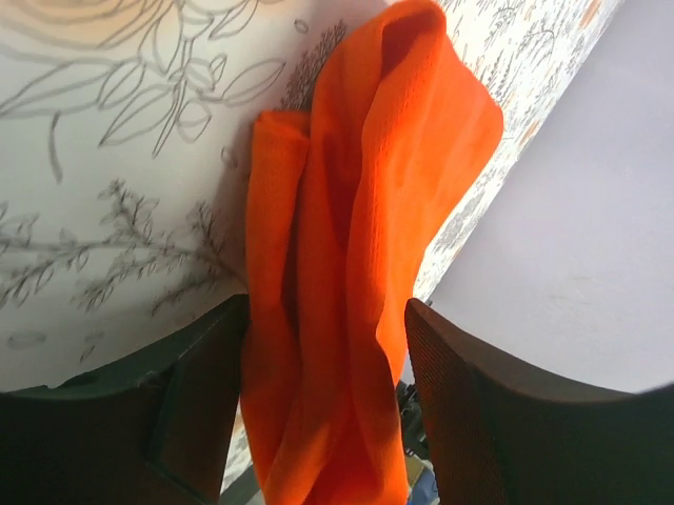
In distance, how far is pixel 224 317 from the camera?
11.8 centimetres

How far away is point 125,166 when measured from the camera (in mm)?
84

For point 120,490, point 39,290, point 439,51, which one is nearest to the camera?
point 120,490

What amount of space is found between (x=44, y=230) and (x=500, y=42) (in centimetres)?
24.8

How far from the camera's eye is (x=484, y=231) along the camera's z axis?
0.768 m

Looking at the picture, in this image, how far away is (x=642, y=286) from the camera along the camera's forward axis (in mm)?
665

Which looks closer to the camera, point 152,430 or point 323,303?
point 152,430

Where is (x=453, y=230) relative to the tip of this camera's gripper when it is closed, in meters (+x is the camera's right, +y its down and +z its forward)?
(0.163, -0.051, 0.387)

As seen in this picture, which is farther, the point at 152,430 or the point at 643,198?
the point at 643,198

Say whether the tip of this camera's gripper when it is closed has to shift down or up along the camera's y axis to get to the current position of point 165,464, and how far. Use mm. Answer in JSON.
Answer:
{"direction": "down", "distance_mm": 20}

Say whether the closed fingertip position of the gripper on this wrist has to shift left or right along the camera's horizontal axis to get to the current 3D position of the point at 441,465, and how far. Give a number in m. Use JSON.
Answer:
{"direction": "right", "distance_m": 0.028}

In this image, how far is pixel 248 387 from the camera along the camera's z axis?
0.133 m

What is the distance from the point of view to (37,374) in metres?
0.098

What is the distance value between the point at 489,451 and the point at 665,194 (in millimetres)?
752

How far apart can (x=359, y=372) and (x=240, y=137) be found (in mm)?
74

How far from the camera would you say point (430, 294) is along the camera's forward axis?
791 millimetres

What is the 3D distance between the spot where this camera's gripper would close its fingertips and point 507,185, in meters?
0.678

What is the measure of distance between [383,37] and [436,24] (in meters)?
0.013

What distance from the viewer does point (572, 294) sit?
719mm

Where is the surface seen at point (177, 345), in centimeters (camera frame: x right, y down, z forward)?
(-3.5, 2.1, 9.5)

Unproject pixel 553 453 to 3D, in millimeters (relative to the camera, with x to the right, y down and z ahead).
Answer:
(30, 26, 54)

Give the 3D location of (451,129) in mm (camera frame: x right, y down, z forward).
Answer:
(51, -53, 171)

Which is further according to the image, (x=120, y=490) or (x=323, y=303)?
(x=323, y=303)

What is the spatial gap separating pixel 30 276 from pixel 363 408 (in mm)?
90

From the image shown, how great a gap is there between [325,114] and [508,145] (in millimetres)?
435

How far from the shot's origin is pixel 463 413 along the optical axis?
0.082 m

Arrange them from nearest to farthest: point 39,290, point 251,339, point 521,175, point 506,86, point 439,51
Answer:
point 39,290, point 439,51, point 251,339, point 506,86, point 521,175
